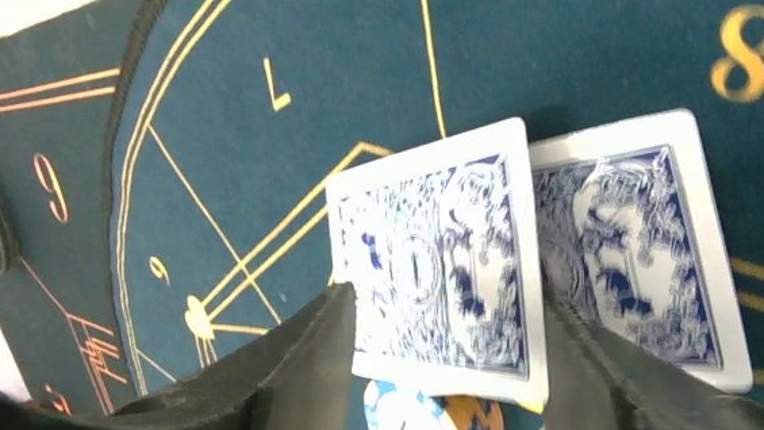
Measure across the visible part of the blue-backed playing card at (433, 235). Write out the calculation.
True size ~ 6.6 cm
Opposite edges: (426, 145), (446, 393)
Size in the image = sqrt((446 - 426)**2 + (393 - 145)**2) = 249 px
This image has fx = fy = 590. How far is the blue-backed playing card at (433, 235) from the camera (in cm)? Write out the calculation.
Distance from the camera = focal length * true size / size in the image = 590 * 6.6 / 249 = 15.6 cm
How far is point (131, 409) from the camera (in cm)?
7.3
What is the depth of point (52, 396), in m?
0.54
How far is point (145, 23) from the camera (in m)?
0.23
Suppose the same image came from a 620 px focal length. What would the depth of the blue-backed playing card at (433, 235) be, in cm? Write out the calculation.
Distance from the camera = focal length * true size / size in the image = 620 * 6.6 / 249 = 16.4 cm
